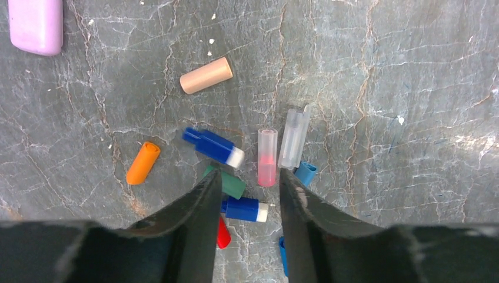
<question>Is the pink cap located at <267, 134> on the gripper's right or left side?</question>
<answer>Right</answer>
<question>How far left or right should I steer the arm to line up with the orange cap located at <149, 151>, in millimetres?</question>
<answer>Left: 68mm</answer>
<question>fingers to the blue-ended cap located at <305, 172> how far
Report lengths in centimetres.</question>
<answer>4.4cm</answer>
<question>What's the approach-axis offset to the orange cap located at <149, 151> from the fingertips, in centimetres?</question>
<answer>2.4cm</answer>
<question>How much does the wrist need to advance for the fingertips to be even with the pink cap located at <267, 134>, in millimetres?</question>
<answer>30mm</answer>
